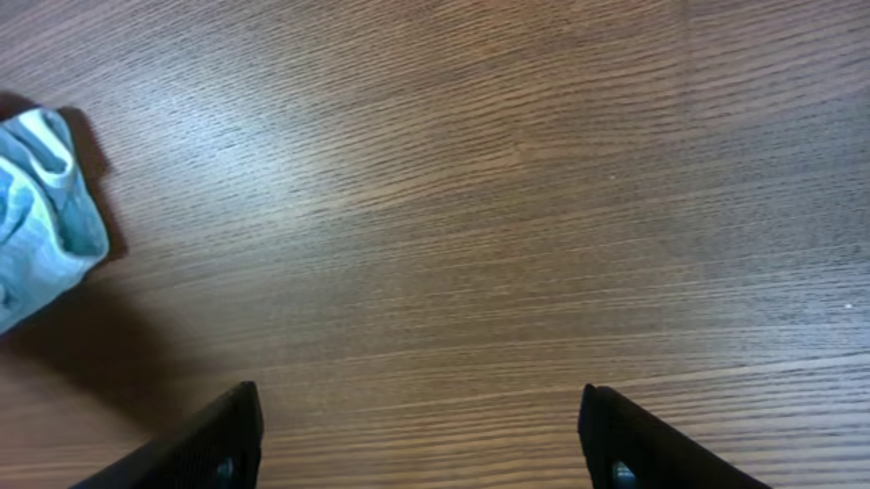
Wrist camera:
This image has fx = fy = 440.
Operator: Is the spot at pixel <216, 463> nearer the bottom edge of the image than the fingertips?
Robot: Yep
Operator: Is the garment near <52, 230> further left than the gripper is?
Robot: Yep
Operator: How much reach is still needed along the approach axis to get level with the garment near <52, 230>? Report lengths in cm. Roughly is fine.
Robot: Approx. 16 cm
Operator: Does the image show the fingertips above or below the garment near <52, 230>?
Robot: Below
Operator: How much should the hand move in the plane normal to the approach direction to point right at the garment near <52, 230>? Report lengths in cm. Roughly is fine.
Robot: 22 cm left; 3 cm down
